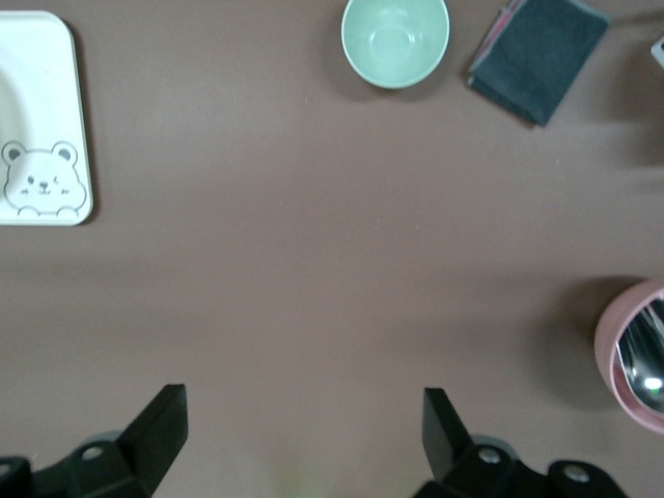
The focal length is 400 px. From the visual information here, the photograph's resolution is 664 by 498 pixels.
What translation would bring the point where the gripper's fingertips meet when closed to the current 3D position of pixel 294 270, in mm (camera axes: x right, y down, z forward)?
(-45, -33, 390)

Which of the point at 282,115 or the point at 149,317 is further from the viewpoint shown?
the point at 149,317

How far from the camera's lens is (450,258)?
541 mm

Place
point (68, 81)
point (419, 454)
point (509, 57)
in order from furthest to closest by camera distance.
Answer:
point (419, 454), point (68, 81), point (509, 57)

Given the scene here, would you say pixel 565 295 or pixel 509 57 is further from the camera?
pixel 565 295

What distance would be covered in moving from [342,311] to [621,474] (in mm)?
479

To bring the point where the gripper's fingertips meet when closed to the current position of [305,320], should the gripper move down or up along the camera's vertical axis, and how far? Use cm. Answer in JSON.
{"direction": "down", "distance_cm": 3.8}

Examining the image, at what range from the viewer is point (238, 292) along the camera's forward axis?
56.4cm

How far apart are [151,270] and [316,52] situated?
368mm

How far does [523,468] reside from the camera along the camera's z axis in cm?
10.7

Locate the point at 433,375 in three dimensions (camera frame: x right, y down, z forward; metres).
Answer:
(0.141, 0.178, 0.573)

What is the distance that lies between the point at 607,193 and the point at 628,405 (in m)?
0.264

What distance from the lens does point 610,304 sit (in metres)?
0.522

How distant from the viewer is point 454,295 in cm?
55.0

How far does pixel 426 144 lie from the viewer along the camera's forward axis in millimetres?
515

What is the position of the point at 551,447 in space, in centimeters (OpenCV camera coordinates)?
(31.9, 29.0, 58.5)

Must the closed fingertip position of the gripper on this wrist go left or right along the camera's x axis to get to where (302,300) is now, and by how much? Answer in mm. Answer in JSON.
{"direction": "left", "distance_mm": 34}

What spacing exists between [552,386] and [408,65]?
480 mm

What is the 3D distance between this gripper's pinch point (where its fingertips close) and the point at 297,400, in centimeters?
45.9

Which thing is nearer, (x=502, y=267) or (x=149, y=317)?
(x=502, y=267)

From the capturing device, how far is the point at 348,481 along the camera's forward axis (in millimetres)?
613

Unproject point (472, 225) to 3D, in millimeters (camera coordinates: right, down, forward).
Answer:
(183, -33, 531)

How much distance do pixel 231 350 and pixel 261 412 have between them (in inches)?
4.20

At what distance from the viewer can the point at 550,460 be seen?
23.16 inches

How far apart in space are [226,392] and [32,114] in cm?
46.4

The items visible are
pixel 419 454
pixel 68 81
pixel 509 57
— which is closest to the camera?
pixel 509 57

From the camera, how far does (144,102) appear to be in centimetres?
52.0
